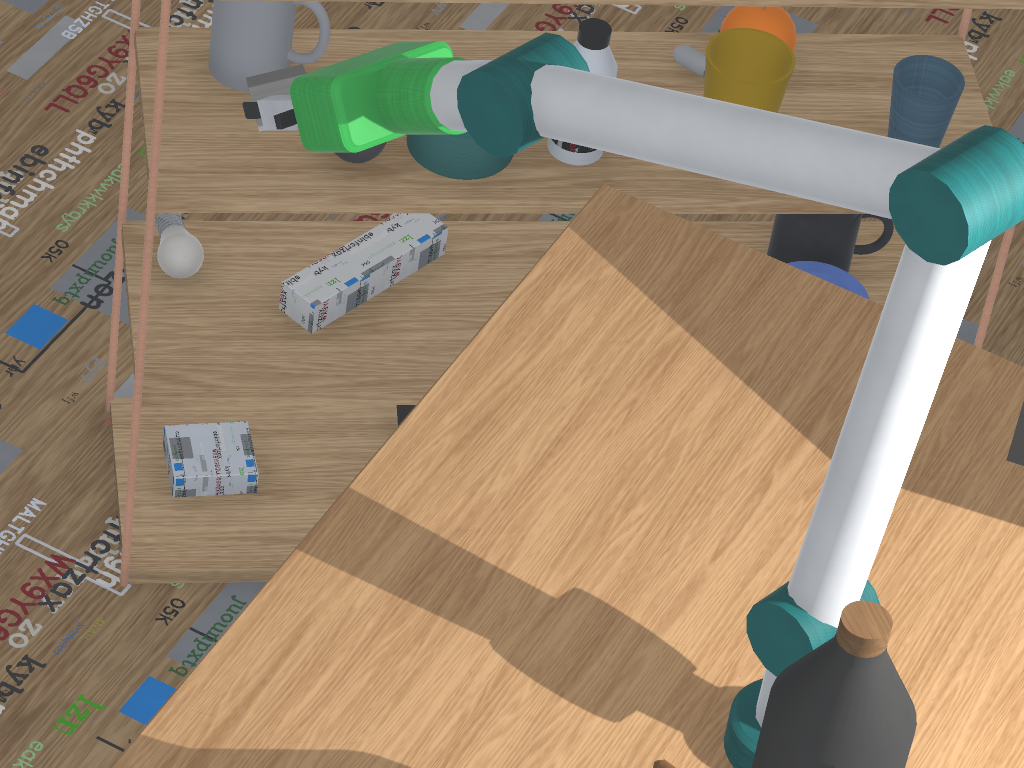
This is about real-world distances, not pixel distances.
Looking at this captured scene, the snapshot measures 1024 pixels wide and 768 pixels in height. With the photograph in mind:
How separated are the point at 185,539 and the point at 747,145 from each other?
166.1 cm

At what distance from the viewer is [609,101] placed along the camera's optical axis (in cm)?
236.3

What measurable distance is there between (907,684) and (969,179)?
55.0 cm

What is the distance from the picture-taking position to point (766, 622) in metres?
2.456

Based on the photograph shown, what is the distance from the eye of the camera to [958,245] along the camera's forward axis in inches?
85.63

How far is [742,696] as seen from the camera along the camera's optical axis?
254.5 centimetres

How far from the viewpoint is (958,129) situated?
3.686 m

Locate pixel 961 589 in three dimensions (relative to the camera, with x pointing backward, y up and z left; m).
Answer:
(-2.689, -0.142, -0.311)

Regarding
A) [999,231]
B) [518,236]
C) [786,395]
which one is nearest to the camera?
[999,231]

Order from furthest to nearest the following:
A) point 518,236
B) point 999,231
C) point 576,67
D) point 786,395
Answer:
point 518,236 > point 786,395 > point 576,67 > point 999,231

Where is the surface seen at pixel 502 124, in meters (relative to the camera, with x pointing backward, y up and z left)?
(-2.417, 0.161, 0.006)

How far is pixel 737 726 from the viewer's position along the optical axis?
2.527m

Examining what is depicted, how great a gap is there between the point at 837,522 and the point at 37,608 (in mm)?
1560

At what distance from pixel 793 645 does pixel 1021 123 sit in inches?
85.02

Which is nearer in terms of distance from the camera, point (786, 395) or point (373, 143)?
point (373, 143)

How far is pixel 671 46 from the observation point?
12.222 feet

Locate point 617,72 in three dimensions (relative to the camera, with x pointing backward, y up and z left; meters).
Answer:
(-3.687, 0.295, -0.100)

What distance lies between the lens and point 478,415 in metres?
2.757

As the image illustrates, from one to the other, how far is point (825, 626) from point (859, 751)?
8.08 inches

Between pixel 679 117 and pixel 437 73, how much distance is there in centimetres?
22.1

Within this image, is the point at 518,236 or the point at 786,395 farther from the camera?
the point at 518,236

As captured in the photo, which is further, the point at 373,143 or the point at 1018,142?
the point at 373,143

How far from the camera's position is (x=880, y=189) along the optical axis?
7.270 feet
